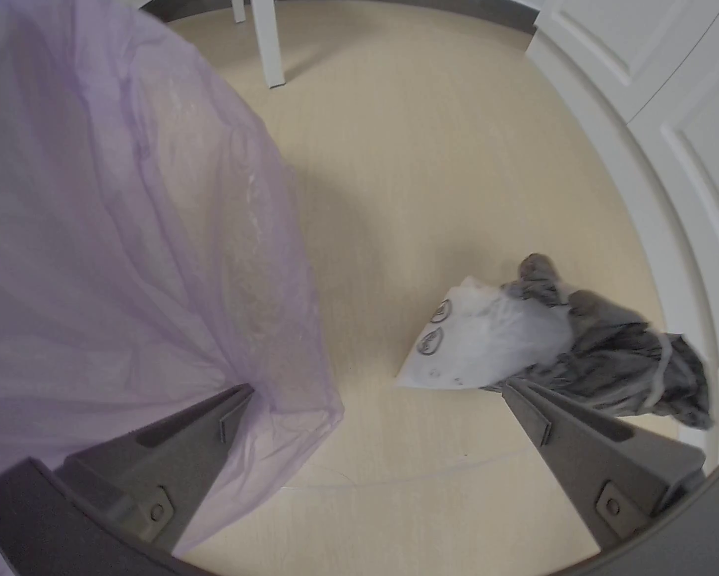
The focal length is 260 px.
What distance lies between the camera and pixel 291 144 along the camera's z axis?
281mm

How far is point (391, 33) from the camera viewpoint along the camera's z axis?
0.391 meters

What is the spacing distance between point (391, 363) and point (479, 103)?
41.9cm

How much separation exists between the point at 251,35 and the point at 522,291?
66.9 cm

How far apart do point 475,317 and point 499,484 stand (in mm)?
173

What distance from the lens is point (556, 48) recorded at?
32.1 centimetres

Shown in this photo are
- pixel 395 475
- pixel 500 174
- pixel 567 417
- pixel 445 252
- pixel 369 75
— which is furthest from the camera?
pixel 369 75

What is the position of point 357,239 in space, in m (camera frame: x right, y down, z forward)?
(-0.002, -0.048, 0.250)

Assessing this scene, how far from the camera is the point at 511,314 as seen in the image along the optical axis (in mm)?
157

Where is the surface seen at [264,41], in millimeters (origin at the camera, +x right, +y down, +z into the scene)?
(-138, -324, 243)

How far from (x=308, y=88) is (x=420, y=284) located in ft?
1.091

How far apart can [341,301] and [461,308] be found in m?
0.105

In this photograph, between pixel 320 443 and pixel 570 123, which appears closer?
pixel 320 443

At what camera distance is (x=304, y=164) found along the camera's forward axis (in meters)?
0.273

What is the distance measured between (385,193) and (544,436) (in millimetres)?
255

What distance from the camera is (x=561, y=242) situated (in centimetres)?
26.3

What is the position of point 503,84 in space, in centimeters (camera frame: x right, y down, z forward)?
(27.5, -38.9, 35.7)

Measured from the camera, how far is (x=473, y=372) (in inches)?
6.55

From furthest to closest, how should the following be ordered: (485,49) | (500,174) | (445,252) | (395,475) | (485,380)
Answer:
(485,49), (500,174), (445,252), (395,475), (485,380)

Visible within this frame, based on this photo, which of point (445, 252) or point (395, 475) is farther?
point (445, 252)

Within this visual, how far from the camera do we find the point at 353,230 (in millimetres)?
253

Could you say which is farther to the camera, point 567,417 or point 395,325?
point 395,325

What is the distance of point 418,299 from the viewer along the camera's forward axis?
0.236 m
